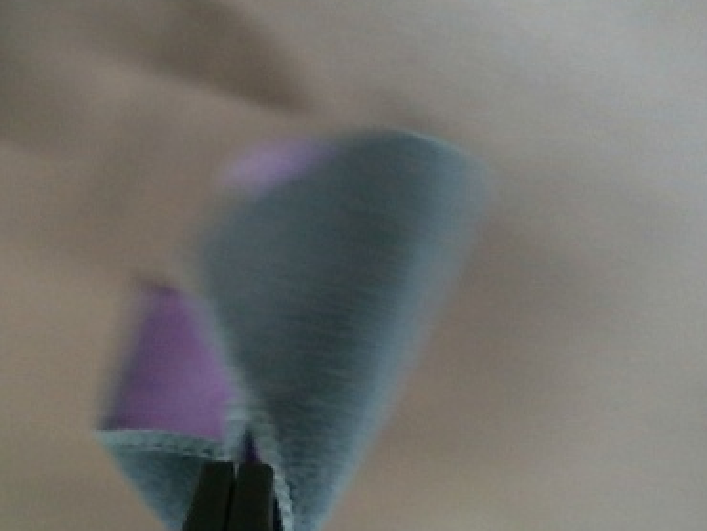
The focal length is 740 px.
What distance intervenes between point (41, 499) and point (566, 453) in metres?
0.497

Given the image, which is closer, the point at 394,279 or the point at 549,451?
the point at 394,279

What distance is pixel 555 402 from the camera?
70.7cm

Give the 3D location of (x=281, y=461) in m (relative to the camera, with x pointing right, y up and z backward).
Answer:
(-0.016, -0.042, -0.158)

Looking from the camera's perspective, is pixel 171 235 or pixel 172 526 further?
pixel 171 235

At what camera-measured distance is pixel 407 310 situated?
0.207 meters

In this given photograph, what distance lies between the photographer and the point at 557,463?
29.98 inches

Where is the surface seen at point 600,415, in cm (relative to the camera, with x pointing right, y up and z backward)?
(23.5, -14.4, -73.7)

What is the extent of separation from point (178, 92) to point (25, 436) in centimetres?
30.3

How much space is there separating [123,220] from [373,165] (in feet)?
0.950

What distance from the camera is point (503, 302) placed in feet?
2.032

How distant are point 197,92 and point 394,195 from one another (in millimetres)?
258

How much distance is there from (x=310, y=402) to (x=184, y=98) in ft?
1.060

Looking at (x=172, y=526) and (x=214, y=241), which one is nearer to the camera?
(x=172, y=526)

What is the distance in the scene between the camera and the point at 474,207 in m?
0.558

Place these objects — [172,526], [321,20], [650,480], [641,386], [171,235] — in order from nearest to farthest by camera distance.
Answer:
[172,526] → [321,20] → [171,235] → [641,386] → [650,480]

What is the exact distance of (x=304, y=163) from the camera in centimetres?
22.2

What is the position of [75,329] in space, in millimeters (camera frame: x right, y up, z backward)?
(-200, -46, -516)

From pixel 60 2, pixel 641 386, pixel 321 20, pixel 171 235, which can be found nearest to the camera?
pixel 60 2

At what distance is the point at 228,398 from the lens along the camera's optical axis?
0.569 ft

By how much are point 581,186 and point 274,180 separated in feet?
1.328

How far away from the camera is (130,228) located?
1.593ft

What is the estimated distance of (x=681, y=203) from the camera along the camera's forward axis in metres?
0.614
